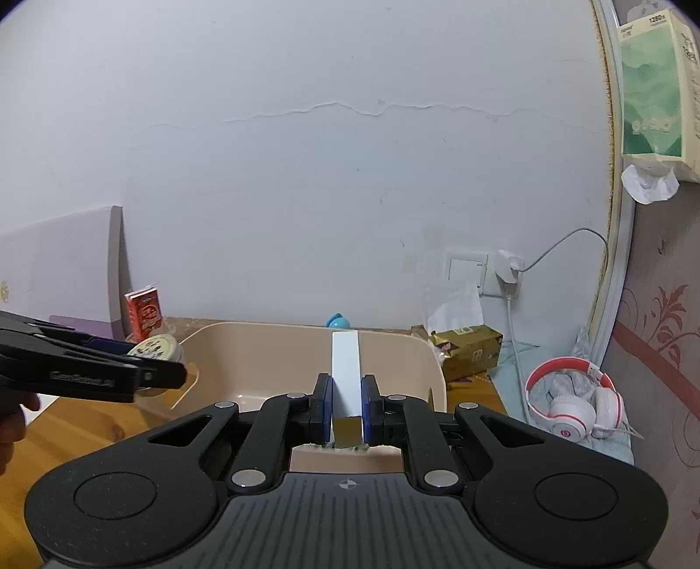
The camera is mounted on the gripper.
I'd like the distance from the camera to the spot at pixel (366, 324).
Roughly 70.9 cm.
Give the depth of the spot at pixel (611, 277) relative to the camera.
Roughly 55.7 cm.
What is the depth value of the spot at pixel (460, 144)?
Roughly 55.2 cm.
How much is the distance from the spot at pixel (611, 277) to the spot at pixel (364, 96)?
Roughly 66.1 cm.
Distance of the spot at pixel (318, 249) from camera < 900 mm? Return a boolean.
True
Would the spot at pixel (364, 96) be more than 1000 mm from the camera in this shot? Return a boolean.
False
